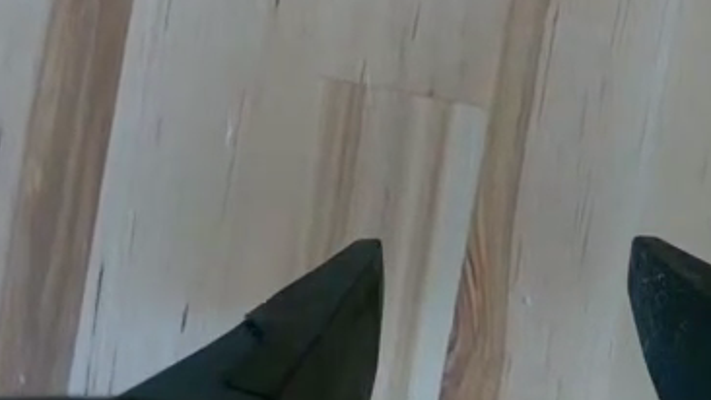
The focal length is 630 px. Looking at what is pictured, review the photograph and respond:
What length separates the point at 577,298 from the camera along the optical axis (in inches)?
6.17

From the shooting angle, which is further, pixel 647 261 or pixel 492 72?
pixel 492 72

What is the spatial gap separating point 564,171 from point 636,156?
0.020m

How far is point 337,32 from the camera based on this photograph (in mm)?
152

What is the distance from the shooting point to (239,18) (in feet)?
0.499

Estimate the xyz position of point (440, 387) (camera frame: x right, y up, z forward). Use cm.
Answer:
(2.2, -4.7, 16.0)

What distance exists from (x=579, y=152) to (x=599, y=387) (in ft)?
0.203

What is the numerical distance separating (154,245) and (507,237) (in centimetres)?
8.5

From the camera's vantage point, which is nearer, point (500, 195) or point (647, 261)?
point (647, 261)

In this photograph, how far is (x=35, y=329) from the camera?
16.1 centimetres

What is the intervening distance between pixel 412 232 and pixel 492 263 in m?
0.022

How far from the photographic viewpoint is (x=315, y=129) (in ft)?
0.506

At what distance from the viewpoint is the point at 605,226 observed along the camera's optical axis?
0.155 metres

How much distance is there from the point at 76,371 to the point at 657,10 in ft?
0.548

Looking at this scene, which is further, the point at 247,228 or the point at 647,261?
the point at 247,228

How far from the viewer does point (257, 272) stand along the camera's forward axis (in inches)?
6.24

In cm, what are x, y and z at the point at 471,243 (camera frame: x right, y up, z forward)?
(2.9, -1.1, 15.6)

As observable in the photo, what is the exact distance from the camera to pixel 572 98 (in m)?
0.151

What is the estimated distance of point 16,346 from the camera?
0.162 meters

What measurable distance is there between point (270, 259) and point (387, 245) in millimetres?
28

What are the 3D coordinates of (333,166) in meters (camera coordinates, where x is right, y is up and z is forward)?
(-0.005, 0.008, 0.155)
